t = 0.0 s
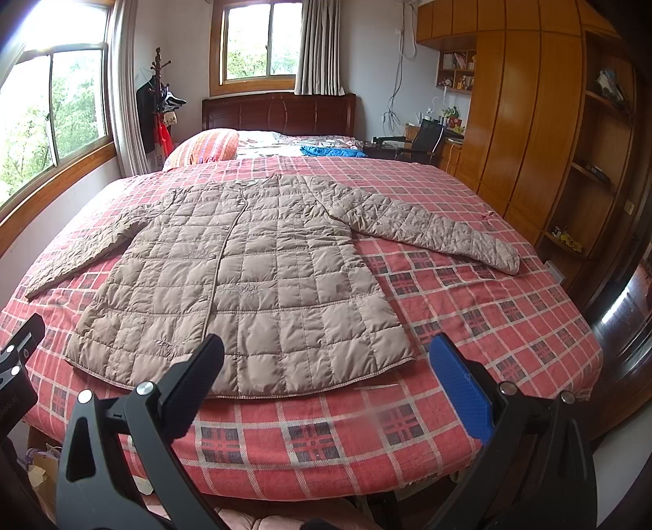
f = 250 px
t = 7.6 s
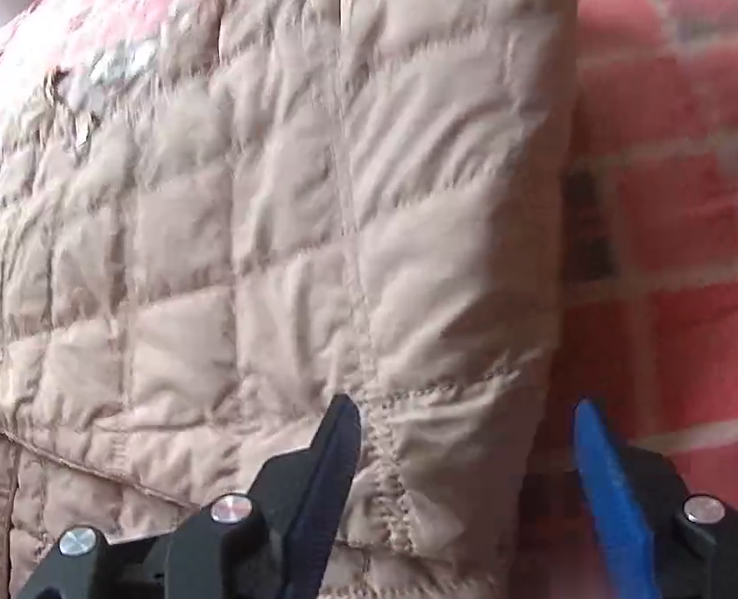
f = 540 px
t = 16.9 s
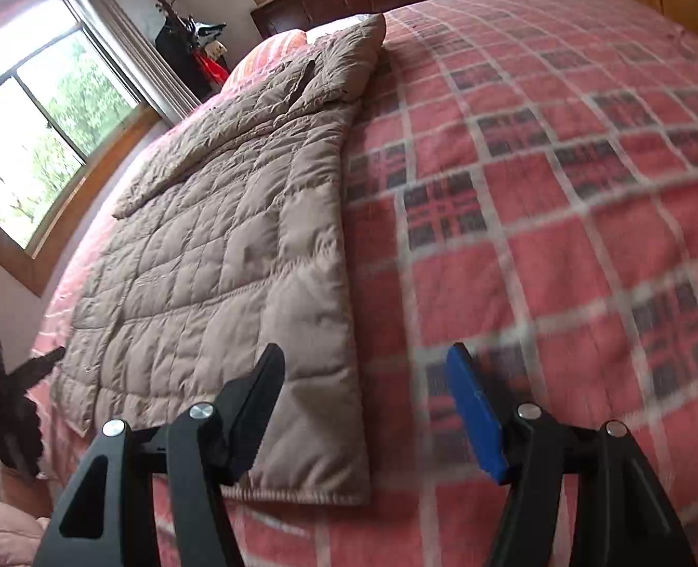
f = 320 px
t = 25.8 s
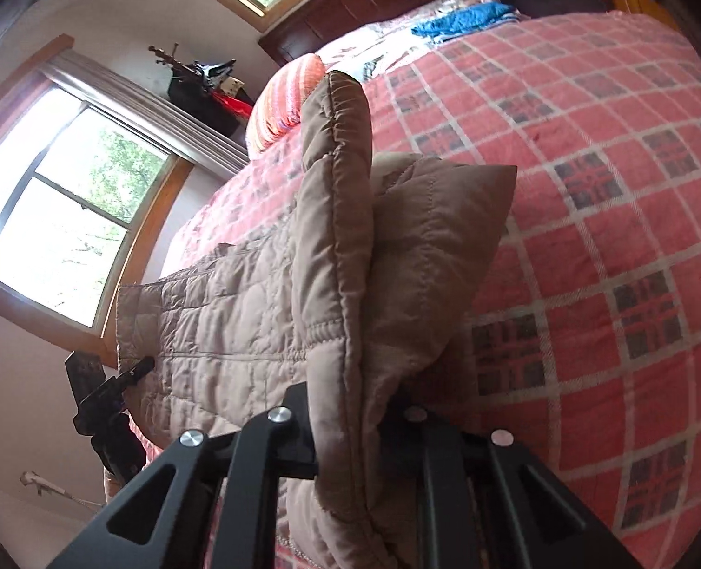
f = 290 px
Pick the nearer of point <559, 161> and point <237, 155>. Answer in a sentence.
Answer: Between point <559, 161> and point <237, 155>, the one more in the foreground is point <559, 161>.
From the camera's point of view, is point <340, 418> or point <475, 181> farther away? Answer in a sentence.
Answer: As for point <475, 181> and point <340, 418>, the farther away is point <475, 181>.
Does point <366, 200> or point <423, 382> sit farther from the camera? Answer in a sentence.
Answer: Comparing point <423, 382> and point <366, 200>, the more distant object is point <423, 382>.
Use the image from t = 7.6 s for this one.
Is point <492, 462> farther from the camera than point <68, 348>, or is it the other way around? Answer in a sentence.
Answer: When point <492, 462> and point <68, 348> are compared by camera distance, the farther is point <68, 348>.
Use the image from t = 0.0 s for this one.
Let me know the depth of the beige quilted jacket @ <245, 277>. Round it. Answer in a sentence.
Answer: In camera coordinates, the beige quilted jacket @ <245, 277> has a depth of 0.31 m.
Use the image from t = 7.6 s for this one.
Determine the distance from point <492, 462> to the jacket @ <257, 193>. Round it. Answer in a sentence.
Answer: From point <492, 462> to the jacket @ <257, 193> it is 0.12 m.
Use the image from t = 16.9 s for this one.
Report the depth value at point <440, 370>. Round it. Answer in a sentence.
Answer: Judging by eye, point <440, 370> is 0.11 m from the camera.
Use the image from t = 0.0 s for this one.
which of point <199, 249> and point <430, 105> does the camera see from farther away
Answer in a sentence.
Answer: Seen from the camera, of point <199, 249> and point <430, 105> the further one is point <430, 105>.
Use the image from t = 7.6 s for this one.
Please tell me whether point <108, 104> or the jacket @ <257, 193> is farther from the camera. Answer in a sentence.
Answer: Of point <108, 104> and the jacket @ <257, 193>, the one with the larger depth is point <108, 104>.
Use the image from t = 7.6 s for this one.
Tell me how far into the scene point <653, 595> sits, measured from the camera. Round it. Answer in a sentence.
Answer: The estimated depth of point <653, 595> from the camera is 0.06 m.
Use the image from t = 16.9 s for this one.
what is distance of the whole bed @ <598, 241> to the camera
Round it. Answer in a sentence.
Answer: Looking through the camera, the whole bed @ <598, 241> is about 0.10 m away.
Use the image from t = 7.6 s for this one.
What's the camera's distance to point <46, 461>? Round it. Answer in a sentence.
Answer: The estimated depth of point <46, 461> from the camera is 0.19 m.
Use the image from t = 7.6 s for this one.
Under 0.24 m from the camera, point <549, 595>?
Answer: Yes
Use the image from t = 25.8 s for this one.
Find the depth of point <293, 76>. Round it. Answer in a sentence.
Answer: Point <293, 76> has a depth from the camera of 1.01 m.
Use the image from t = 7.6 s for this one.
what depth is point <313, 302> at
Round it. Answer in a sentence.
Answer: From where the picture was taken, point <313, 302> is about 0.16 m away.
